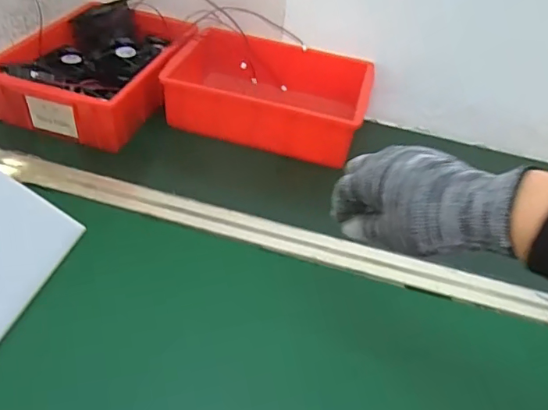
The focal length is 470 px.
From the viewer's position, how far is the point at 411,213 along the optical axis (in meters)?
0.31

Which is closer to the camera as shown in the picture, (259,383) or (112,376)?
(112,376)

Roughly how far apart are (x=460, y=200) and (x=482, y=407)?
0.29 m

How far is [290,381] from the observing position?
53.5cm

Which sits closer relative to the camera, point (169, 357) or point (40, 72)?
point (169, 357)

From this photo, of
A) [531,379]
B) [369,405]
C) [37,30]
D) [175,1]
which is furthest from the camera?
[175,1]

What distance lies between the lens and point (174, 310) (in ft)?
1.76

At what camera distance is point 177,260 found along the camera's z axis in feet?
1.84

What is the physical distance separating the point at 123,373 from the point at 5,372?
0.355 feet

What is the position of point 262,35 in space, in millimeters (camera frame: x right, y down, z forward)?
(-19, -283, 788)

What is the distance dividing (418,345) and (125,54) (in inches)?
22.37

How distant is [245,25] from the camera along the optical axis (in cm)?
78.7

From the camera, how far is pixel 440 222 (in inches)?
11.62

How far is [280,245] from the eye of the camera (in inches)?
22.74

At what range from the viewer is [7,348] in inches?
17.31

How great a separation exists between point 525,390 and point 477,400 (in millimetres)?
46

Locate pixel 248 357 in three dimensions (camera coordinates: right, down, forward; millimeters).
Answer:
(-29, 174, 540)

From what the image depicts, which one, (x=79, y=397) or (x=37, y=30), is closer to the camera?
(x=79, y=397)

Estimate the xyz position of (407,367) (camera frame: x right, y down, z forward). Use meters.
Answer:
(0.145, 0.176, 0.511)

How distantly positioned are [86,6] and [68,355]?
1.974 feet

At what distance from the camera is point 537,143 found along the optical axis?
83.1 cm

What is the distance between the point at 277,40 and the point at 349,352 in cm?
51.3

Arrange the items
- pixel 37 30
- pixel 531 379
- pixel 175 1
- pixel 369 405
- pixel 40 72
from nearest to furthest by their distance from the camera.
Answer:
1. pixel 531 379
2. pixel 369 405
3. pixel 40 72
4. pixel 37 30
5. pixel 175 1
